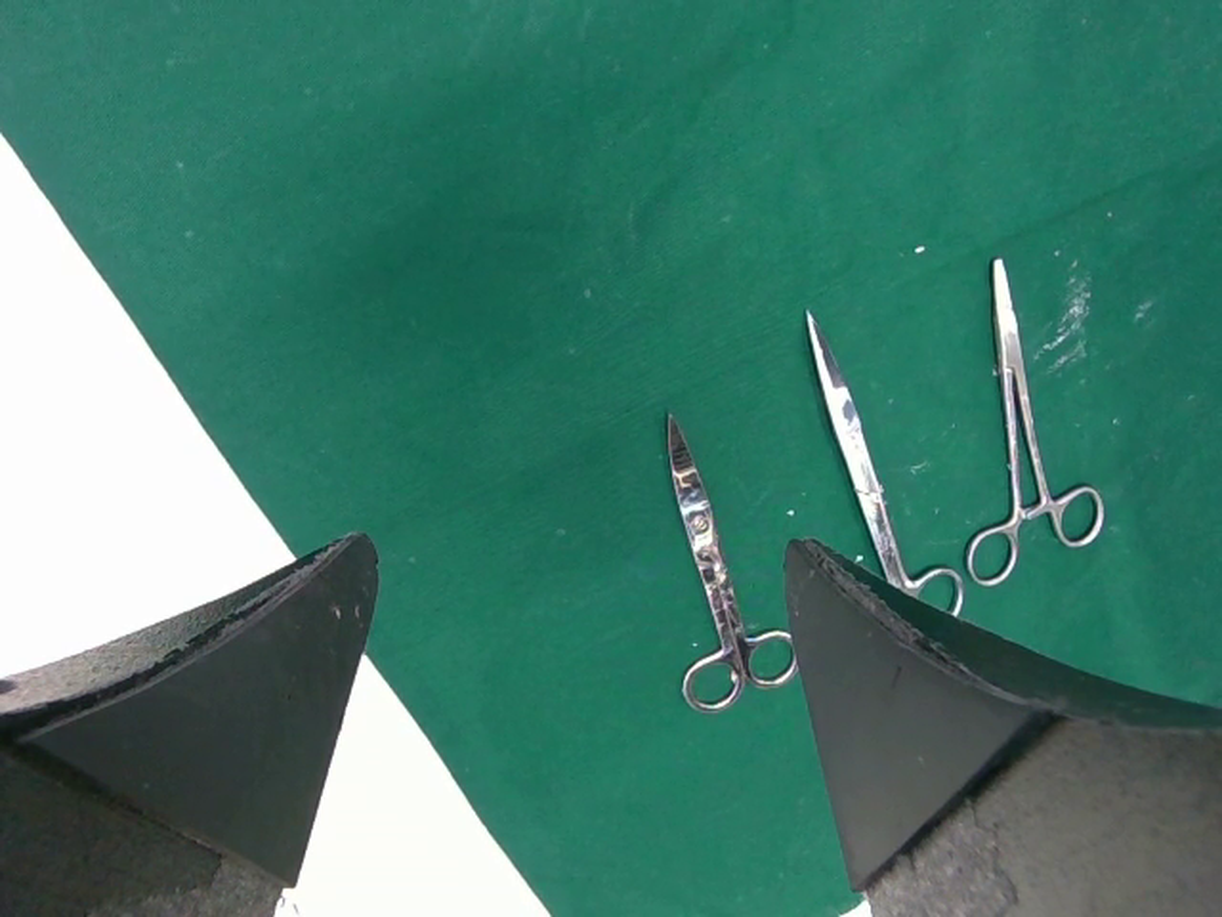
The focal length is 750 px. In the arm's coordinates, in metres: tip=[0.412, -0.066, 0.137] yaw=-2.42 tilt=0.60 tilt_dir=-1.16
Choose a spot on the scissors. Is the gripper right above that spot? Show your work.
Scissors: at (736, 650)
Going straight down, the gripper lands at: (528, 412)
Error right in the picture ≈ 0.083 m
Error up in the picture ≈ -0.106 m
Picture right, in the arm's axes = (cos(yaw), sin(yaw)) = (cos(-2.42), sin(-2.42)) = (-0.751, -0.661)
Picture up, in the arm's axes = (-sin(yaw), cos(yaw)) = (0.661, -0.751)
Move = error right × picture right + error up × picture up = 0.083 × (-0.751, -0.661) + (-0.106) × (0.661, -0.751) = (-0.132, 0.025) m
Target = tip + move = (0.412, -0.066) + (-0.132, 0.025) = (0.280, -0.041) m
Distance to move = √((-0.132)² + 0.025²) = 0.134 m
Lined up (within 0.02 m)? 0.134 ≥ 0.02, so no
